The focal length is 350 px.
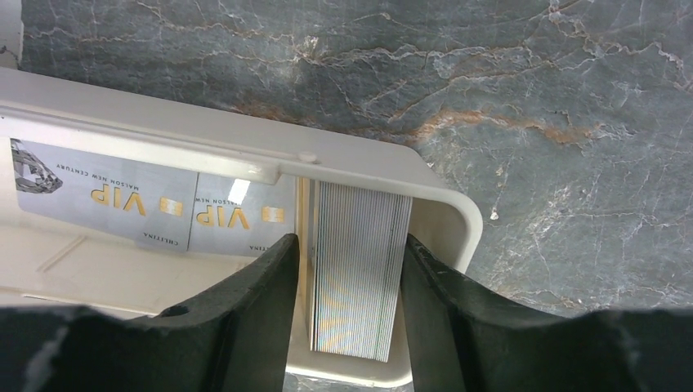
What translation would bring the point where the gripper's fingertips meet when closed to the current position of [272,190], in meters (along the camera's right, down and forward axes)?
(-0.037, -0.022, 0.024)

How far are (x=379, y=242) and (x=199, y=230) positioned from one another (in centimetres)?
10.5

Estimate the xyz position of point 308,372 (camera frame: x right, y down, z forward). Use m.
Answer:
(-0.019, 0.076, 0.152)

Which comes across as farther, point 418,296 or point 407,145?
point 407,145

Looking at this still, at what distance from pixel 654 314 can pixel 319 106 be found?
5.69 inches

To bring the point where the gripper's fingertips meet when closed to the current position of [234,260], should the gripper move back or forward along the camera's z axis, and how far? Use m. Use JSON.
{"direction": "forward", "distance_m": 0.042}

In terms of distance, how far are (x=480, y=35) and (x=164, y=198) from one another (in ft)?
0.540

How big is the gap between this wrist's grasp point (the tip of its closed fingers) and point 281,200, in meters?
0.046

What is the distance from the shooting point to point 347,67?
15.3cm

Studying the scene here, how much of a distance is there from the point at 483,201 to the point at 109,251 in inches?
7.69

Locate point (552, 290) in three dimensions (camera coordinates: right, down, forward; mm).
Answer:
(118, 55, 207)

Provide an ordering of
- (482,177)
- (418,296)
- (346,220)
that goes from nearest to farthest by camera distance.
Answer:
(418,296) → (346,220) → (482,177)

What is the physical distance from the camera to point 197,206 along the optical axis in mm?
177

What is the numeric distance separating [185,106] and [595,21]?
0.175 m

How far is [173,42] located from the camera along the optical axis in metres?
0.150

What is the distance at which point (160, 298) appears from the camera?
16.4 cm

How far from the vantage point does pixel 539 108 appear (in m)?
0.159

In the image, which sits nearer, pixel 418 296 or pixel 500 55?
pixel 418 296

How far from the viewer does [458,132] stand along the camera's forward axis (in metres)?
0.165

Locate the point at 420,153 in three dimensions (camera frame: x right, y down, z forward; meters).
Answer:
(0.033, -0.021, 0.170)

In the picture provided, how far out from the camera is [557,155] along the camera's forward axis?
6.66 inches

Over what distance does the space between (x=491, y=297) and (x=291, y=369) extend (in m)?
0.103

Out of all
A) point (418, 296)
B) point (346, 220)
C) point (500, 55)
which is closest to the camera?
point (418, 296)

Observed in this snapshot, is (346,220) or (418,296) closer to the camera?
(418,296)

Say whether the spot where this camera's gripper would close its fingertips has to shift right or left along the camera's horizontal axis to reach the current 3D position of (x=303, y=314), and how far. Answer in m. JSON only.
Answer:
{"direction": "left", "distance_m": 0.019}

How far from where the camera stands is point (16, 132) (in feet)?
0.338

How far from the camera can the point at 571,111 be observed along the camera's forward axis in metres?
0.160
